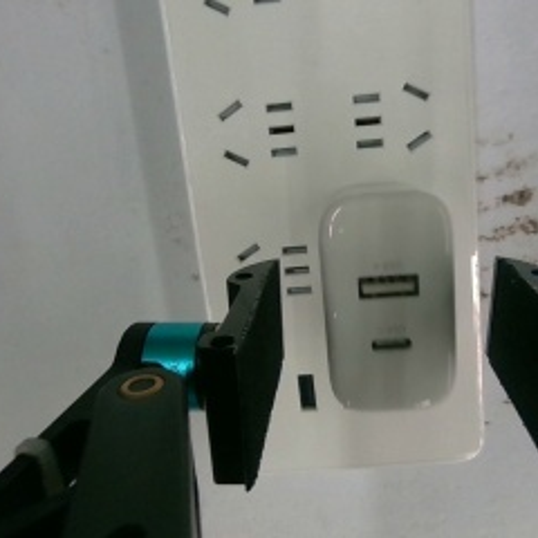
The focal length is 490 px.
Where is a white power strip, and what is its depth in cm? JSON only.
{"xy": [323, 97], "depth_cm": 14.0}
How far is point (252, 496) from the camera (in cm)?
19.9
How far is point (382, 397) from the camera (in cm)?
15.3
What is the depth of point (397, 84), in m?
0.14
